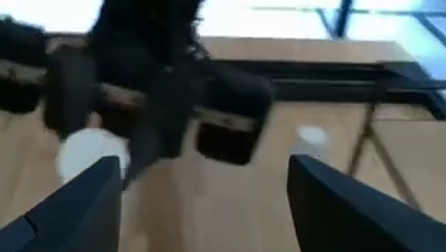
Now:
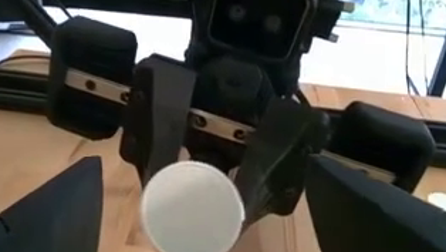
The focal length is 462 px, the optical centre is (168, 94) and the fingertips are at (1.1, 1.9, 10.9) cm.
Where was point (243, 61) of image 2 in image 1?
[133, 46]
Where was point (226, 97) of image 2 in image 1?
[123, 73]
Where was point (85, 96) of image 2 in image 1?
[9, 82]
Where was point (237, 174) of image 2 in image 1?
[134, 132]
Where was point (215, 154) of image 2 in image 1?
[120, 114]
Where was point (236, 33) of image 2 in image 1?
[127, 22]
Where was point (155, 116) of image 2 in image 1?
[66, 97]
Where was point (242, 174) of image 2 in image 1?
[137, 131]
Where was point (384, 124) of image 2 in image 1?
[241, 84]
